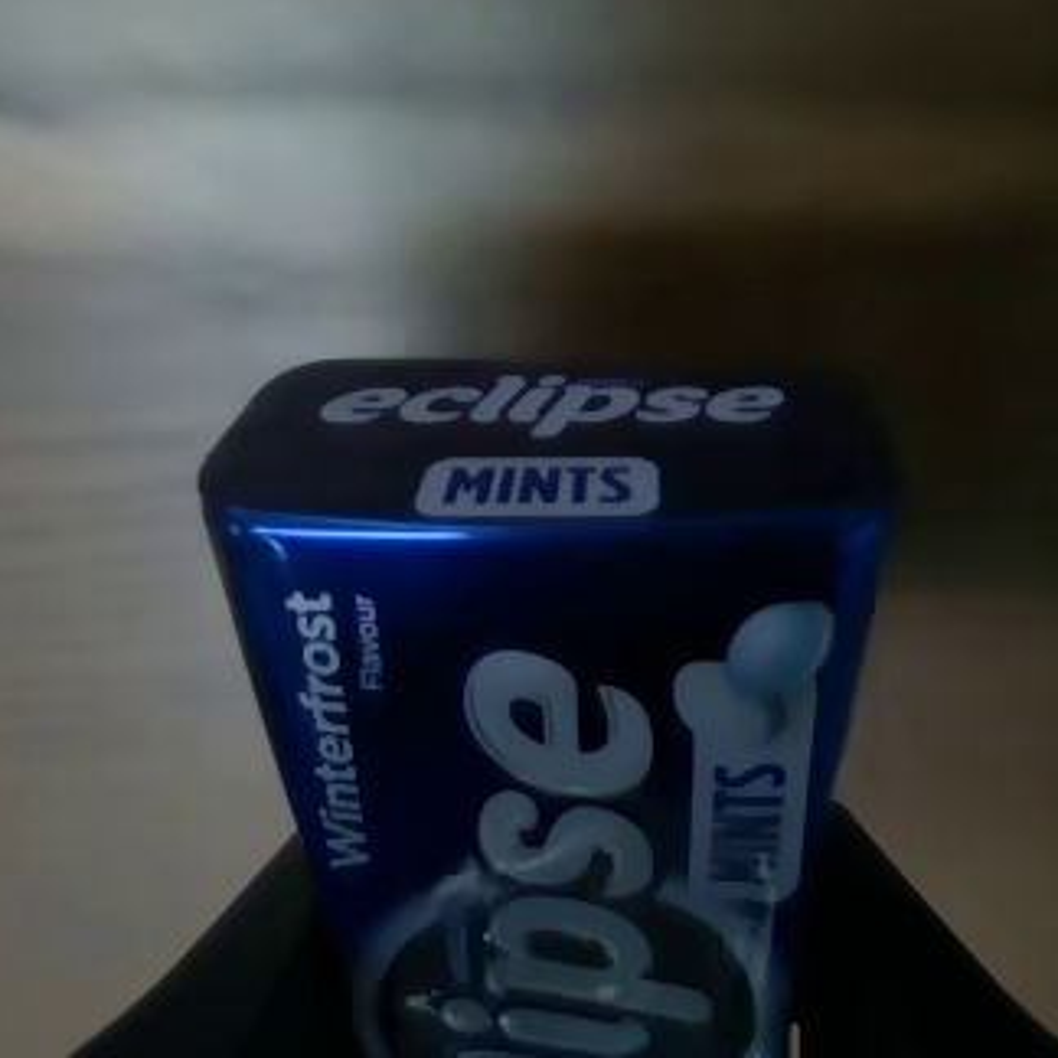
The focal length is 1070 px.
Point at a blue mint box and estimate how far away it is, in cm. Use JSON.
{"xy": [553, 553], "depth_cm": 5.9}
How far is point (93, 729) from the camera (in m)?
0.146
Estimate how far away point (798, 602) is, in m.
0.060
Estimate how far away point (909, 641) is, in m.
0.139
